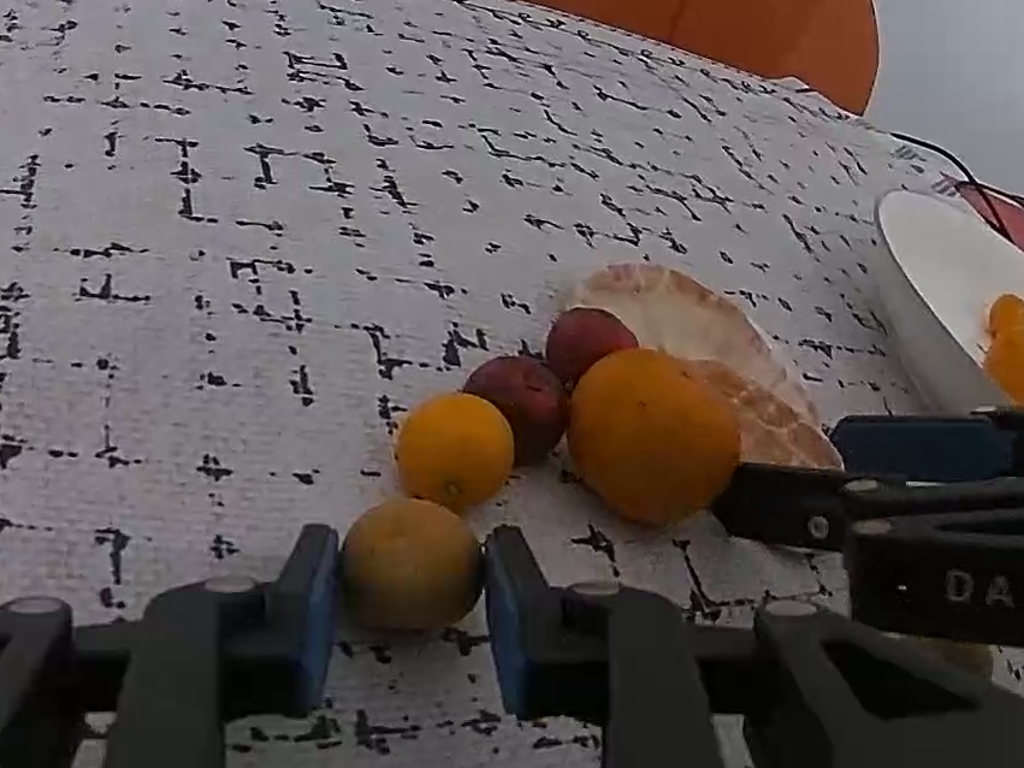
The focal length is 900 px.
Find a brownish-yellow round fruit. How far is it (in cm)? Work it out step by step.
Position in the image: (408, 562)
Endpoints: (410, 498), (410, 631)
Apparent size = 631 - 498 = 133 px
Physical size: about 2.2 cm
Depth = focal length * physical size / apparent size = 900 * 2.2 / 133 = 14.9 cm
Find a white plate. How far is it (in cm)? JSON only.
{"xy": [942, 269], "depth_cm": 38.0}
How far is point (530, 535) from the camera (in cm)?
19.7
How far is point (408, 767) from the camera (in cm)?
14.6
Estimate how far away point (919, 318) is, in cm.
28.8
